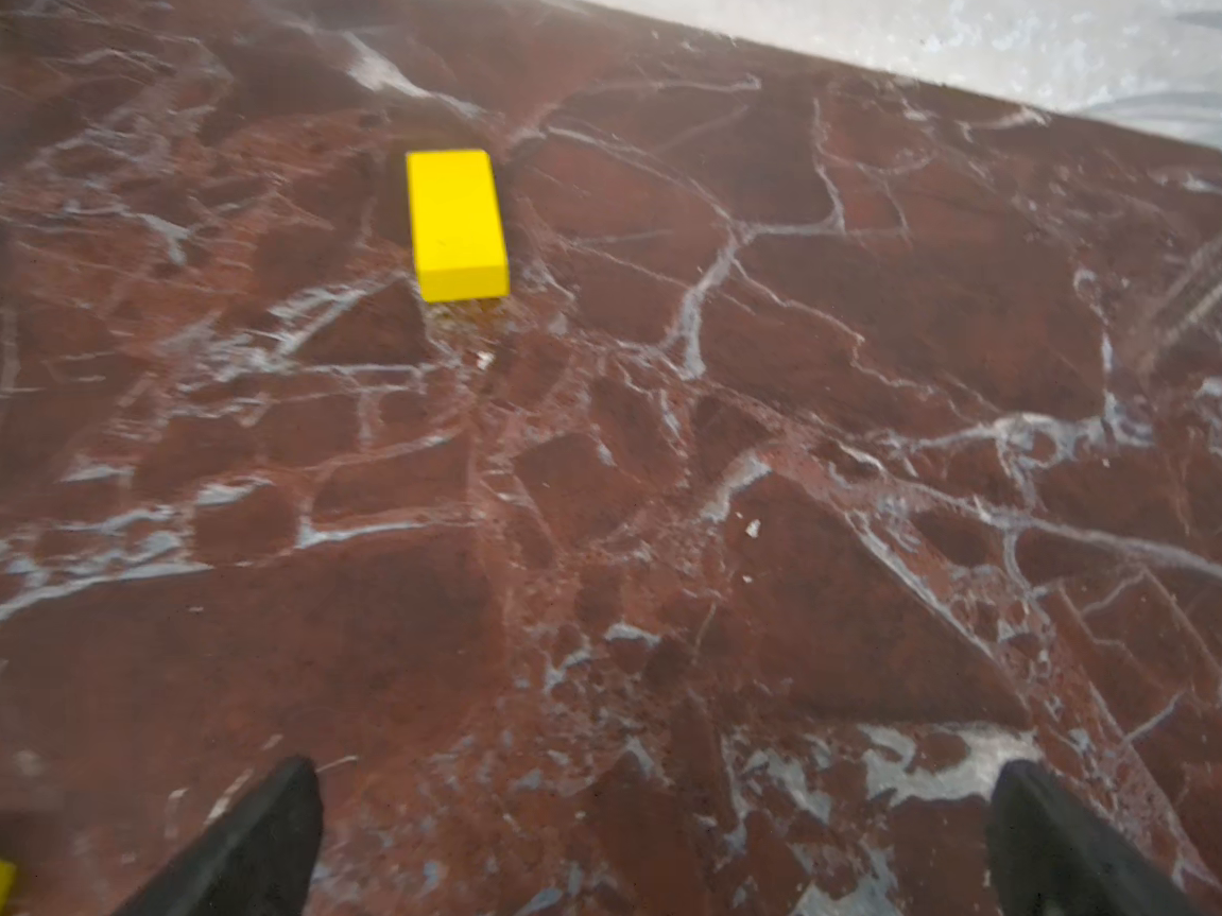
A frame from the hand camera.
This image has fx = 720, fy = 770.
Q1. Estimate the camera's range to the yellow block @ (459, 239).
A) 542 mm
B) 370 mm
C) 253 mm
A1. C) 253 mm

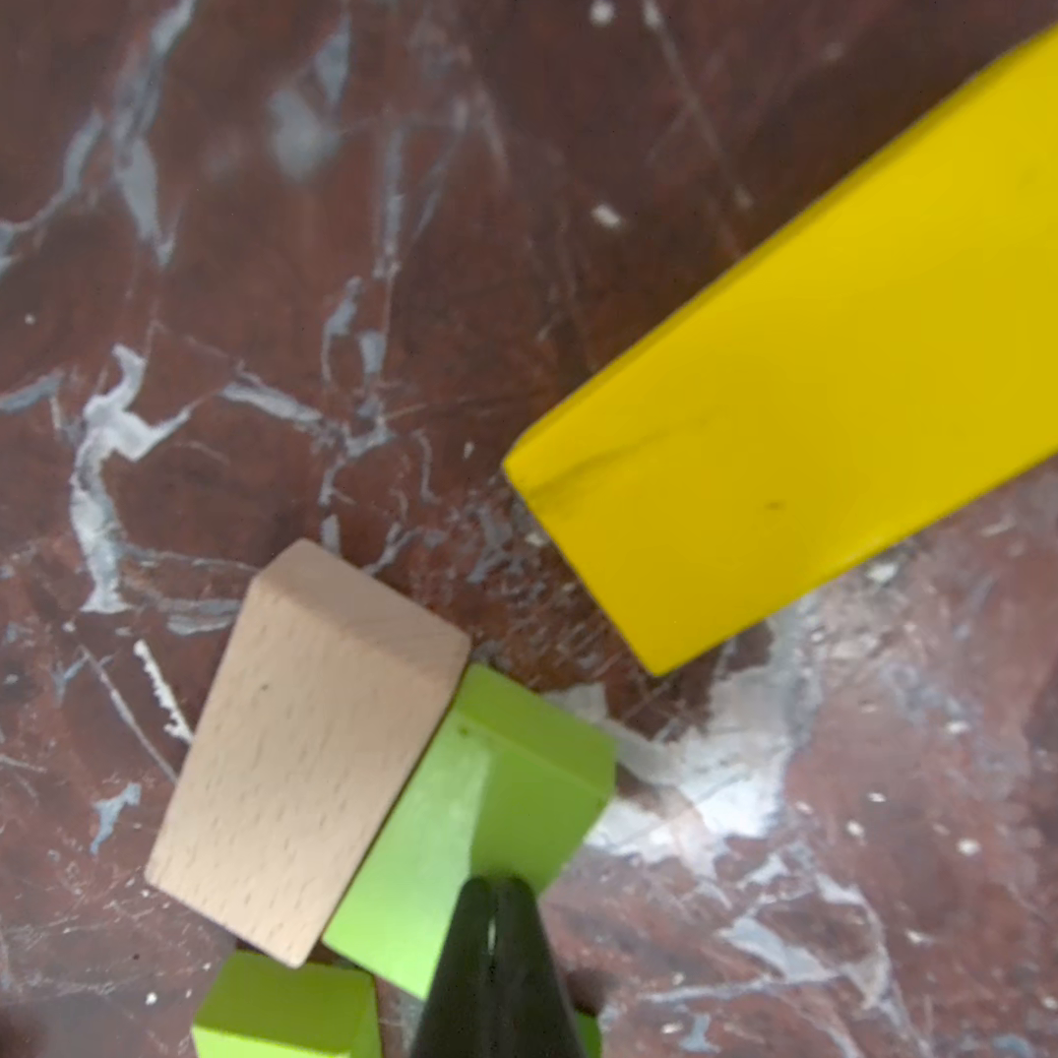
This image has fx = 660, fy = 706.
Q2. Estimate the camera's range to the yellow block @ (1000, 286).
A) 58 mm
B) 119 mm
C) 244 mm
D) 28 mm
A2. A) 58 mm

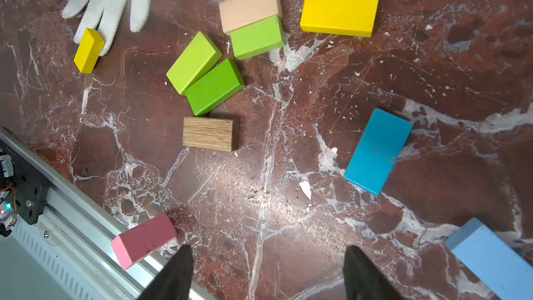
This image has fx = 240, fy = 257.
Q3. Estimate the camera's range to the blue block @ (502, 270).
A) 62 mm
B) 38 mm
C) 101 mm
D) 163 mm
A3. D) 163 mm

